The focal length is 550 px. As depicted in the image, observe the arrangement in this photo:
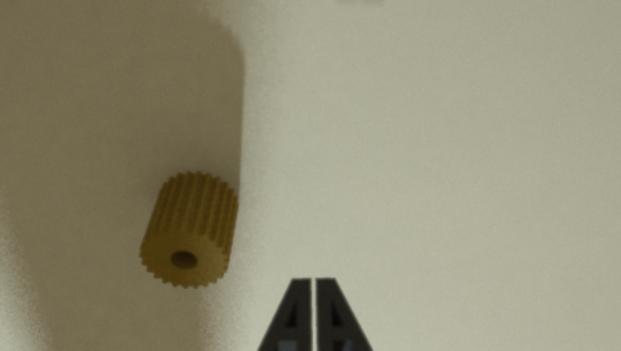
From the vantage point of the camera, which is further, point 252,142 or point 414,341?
point 414,341

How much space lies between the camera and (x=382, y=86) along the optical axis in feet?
0.44

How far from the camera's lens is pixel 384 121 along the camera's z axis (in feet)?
0.46

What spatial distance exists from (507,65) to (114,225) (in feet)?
0.39

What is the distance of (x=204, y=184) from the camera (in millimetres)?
149

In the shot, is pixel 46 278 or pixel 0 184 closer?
pixel 0 184

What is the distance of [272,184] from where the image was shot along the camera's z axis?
15.5 centimetres

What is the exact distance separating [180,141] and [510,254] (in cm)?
10.5

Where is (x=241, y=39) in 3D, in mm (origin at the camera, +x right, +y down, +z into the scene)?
(-16, -31, 128)

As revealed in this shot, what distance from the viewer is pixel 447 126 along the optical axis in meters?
0.14

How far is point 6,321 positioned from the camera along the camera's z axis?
0.645 ft

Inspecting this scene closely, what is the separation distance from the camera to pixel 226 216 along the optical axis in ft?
0.48

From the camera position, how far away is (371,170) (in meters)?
0.15

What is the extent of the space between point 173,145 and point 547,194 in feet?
0.34

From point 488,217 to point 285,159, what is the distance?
62 millimetres

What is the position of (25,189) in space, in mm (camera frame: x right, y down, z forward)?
(-81, 4, 157)

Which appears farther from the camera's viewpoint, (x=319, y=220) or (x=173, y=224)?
(x=319, y=220)
